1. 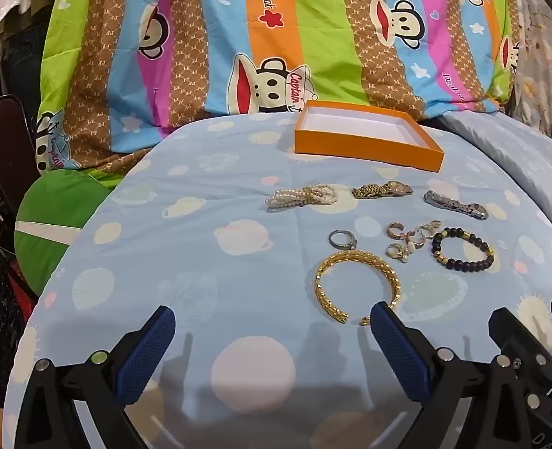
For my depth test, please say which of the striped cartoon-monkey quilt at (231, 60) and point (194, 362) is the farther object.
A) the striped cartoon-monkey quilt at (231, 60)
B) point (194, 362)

A

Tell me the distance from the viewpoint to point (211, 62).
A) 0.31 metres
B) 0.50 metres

B

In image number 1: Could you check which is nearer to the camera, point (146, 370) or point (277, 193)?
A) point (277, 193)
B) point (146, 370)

B

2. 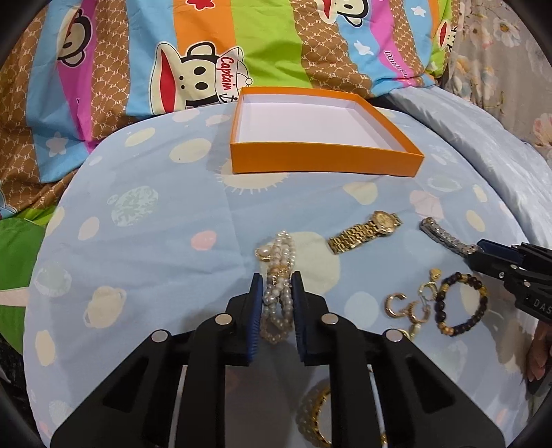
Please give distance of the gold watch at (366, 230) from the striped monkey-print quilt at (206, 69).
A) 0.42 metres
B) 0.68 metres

A

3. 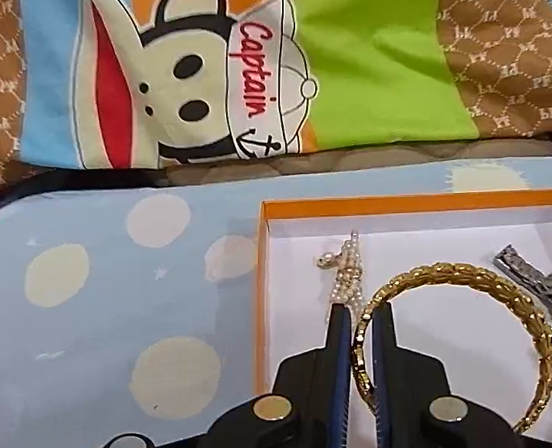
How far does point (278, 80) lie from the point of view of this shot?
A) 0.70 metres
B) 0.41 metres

B

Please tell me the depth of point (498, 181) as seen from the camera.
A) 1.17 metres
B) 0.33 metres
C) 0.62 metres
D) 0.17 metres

B

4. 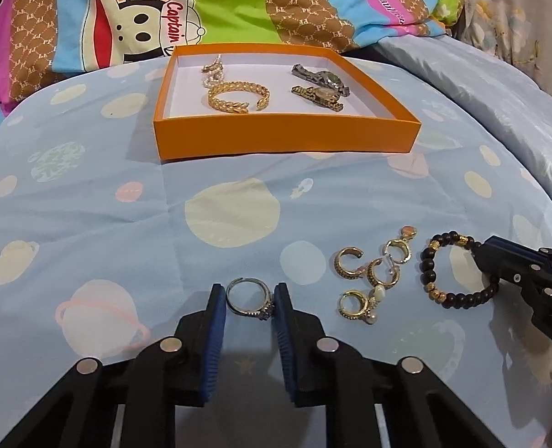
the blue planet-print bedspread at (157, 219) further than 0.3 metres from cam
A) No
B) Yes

A

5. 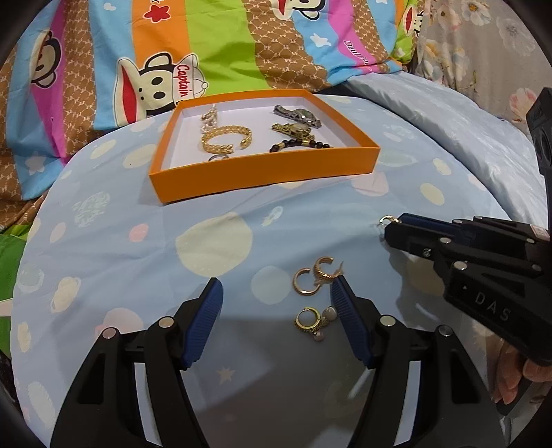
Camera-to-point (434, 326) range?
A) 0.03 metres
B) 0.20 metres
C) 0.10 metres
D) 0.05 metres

C

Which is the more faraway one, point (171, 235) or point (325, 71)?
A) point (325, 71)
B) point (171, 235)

A

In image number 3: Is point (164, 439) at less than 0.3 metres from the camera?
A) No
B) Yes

B

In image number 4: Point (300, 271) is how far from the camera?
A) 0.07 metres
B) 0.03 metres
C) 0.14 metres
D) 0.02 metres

C

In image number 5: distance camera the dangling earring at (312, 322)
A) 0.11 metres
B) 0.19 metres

A

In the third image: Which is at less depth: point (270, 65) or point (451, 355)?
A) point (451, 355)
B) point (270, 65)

A

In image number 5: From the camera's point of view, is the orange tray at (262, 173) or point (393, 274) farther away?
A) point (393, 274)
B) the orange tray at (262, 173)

B

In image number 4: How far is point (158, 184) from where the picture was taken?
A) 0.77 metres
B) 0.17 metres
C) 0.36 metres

B

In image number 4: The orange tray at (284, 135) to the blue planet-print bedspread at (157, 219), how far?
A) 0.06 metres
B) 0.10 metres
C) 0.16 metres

B

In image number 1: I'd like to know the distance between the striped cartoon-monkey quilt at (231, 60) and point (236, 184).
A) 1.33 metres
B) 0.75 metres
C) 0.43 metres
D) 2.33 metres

C

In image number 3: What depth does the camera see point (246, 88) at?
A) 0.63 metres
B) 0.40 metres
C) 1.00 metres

B

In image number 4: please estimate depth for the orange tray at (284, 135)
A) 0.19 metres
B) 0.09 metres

A

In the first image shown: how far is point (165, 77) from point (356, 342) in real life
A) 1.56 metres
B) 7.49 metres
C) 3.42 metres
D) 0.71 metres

D

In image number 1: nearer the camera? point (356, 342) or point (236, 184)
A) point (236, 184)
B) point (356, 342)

B

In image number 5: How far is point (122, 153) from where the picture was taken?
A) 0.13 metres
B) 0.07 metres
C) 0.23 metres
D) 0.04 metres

C

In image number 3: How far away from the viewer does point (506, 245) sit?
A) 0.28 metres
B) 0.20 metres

A

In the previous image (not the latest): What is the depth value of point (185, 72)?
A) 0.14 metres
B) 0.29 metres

B

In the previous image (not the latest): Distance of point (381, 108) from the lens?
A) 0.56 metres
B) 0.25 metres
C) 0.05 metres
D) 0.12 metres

B

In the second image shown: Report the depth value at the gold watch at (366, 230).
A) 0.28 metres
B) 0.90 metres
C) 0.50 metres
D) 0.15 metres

D

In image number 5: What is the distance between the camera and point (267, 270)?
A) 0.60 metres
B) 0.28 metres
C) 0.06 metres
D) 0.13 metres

D

